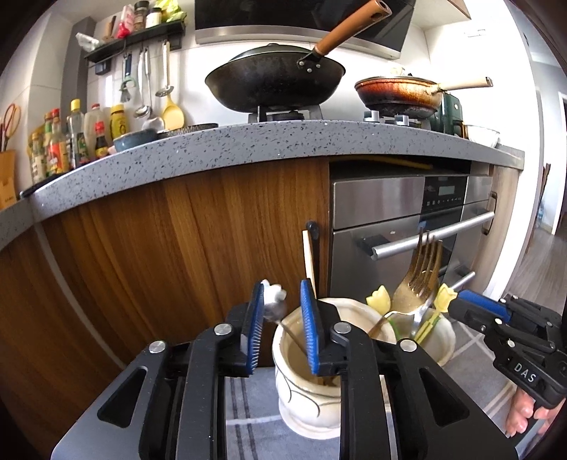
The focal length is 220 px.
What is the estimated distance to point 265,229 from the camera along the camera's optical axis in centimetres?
29.3

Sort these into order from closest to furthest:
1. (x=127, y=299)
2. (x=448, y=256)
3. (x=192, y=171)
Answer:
(x=192, y=171)
(x=127, y=299)
(x=448, y=256)

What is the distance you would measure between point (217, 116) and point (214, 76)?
330 millimetres

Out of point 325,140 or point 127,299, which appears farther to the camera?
point 127,299

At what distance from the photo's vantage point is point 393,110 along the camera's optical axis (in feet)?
1.76

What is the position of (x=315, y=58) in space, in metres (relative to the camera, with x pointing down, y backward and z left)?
(-0.339, -0.316, -0.062)

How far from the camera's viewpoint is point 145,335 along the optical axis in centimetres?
31.1

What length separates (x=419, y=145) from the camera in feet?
0.89

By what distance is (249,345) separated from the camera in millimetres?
73

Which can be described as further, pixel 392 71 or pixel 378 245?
pixel 392 71

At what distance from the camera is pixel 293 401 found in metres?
0.12

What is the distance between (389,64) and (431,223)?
2.956 feet

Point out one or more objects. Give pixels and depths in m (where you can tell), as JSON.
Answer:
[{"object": "brown pan", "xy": [400, 92], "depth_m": 0.461}, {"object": "gold fork", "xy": [421, 269]}, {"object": "black wok", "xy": [276, 81], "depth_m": 0.360}, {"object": "speckled grey counter", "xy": [248, 148], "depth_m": 0.218}]

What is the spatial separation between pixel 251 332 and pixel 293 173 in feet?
0.74

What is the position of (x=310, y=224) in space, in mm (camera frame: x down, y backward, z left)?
(-13, -297, -36)

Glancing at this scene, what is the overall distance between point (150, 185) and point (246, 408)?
0.978 ft

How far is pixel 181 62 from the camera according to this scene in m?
0.55

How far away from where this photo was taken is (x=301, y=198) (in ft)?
0.95
